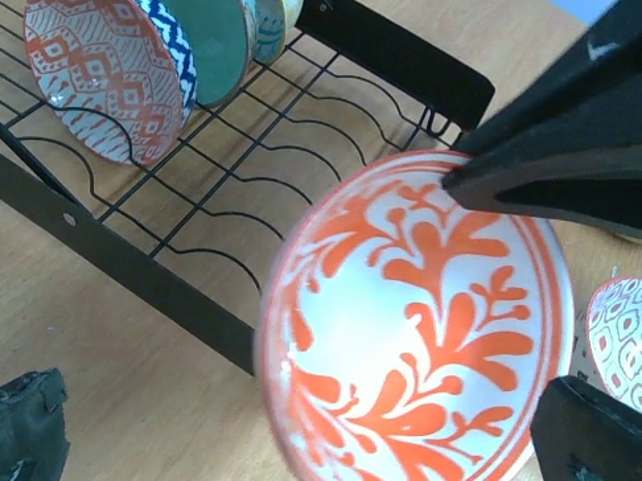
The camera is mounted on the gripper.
Straight-line range from the fingertips to the bowl @ (416,327): 11 cm.
The side offset from the fingertips to the Dish Rack @ (188,231) works out to 7 cm left.
Along where the gripper points, the separation between its tips and the Dish Rack @ (188,231) is 23 cm.
